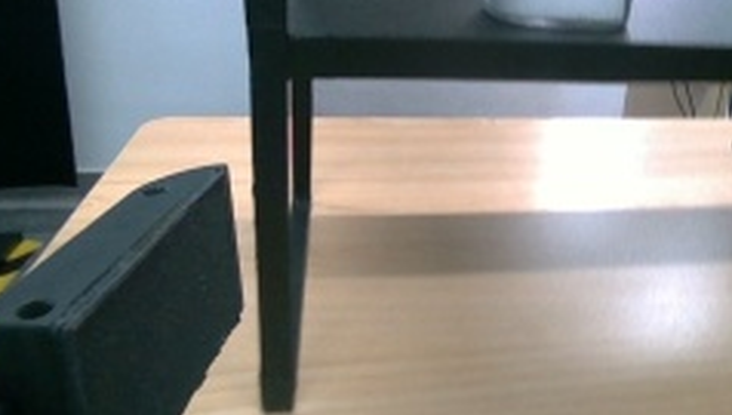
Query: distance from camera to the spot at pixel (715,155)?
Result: Maybe 20.5 inches.
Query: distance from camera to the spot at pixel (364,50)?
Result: Maybe 8.3 inches.
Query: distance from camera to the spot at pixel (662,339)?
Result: Maybe 12.1 inches.
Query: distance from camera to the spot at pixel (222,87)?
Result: Maybe 65.2 inches.
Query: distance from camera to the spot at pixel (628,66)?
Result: Maybe 8.6 inches.
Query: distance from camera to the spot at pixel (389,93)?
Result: Maybe 62.8 inches.
